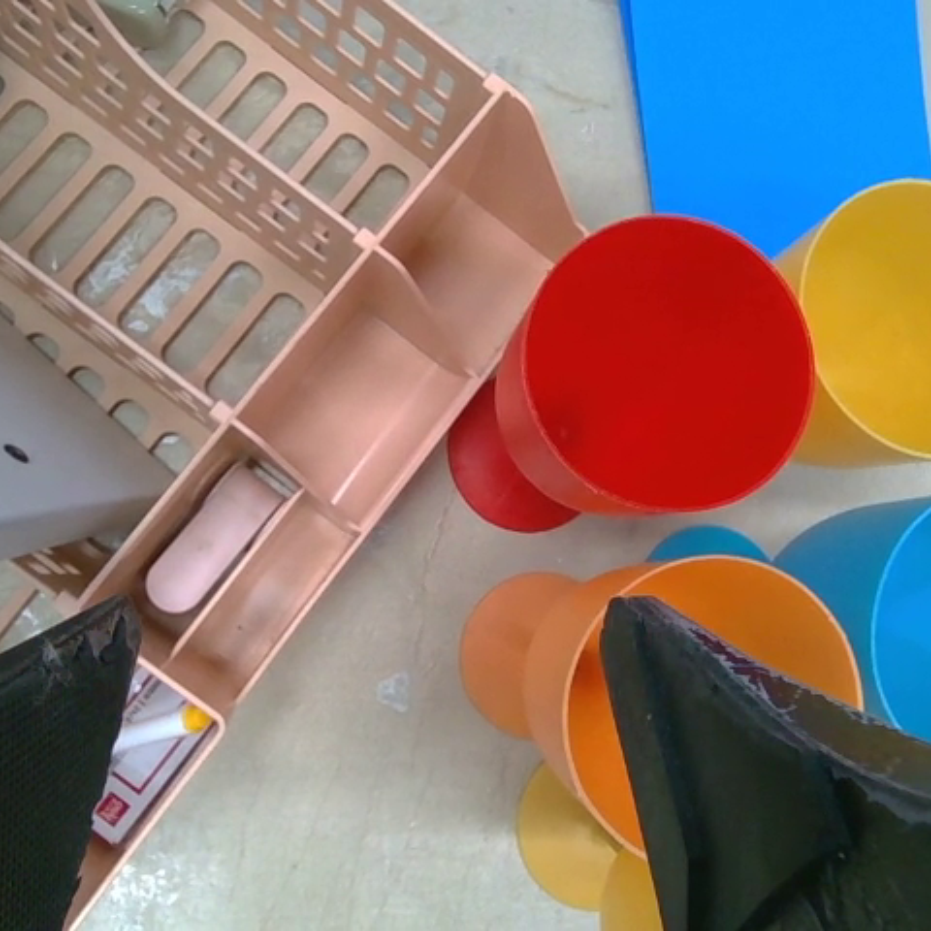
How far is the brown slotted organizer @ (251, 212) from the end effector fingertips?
Distance from the fingertips to the brown slotted organizer: 25.0 centimeters.
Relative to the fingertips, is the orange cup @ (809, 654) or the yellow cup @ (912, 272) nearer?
For the orange cup @ (809, 654) versus the yellow cup @ (912, 272), the item nearer the tool tip is the orange cup.
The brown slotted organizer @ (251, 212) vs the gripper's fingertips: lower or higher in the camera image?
In the camera image, the brown slotted organizer @ (251, 212) appears higher than the gripper's fingertips.
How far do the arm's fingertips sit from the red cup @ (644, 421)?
The distance from the fingertips to the red cup @ (644, 421) is 16.8 centimeters.
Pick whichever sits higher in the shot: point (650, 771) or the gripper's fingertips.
In the shot, the gripper's fingertips appear higher than point (650, 771).
